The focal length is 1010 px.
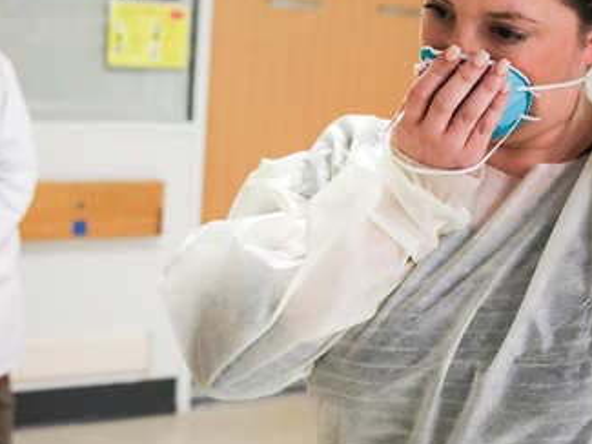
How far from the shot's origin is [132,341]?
390 cm

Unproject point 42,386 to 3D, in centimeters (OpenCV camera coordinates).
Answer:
(-93, 61, 380)

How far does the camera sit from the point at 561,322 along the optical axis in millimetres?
1023

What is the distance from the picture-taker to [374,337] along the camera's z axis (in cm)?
103

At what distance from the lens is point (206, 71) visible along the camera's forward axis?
12.7 ft

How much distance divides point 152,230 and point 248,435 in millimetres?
863

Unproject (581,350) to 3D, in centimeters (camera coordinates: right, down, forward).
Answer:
(29, 13, 102)

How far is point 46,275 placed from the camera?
12.3 ft

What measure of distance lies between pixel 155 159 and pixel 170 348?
75cm

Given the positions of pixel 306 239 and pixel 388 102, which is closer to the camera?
pixel 306 239

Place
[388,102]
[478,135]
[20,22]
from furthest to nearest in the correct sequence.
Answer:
[388,102] > [20,22] > [478,135]

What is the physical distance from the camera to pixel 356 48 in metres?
4.28

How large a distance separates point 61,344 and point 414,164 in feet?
9.96

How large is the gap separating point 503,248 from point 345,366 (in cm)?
21

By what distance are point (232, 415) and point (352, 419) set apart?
10.1 feet

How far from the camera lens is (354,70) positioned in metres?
4.30

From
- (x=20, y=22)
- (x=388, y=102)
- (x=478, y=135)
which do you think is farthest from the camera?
(x=388, y=102)

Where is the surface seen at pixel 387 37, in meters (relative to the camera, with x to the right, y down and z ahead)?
(0.39, -0.79, 4.34)

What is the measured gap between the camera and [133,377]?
396 centimetres

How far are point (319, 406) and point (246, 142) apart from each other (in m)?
3.07

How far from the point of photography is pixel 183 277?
3.27 ft

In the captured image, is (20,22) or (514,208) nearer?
(514,208)
